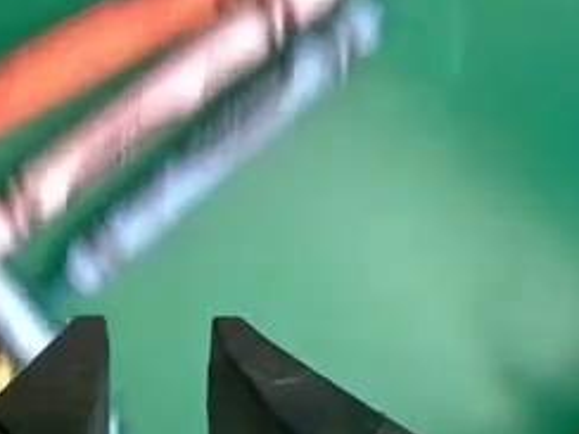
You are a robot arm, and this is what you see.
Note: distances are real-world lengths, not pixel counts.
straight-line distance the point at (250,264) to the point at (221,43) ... 5.3 centimeters
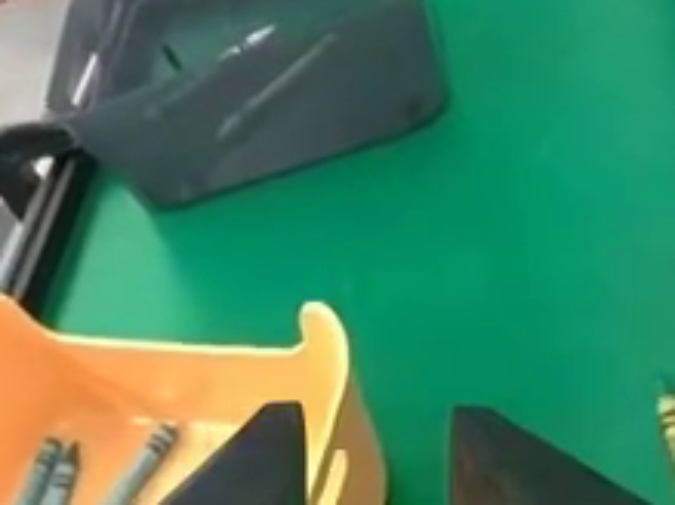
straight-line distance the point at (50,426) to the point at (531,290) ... 22.1 centimeters
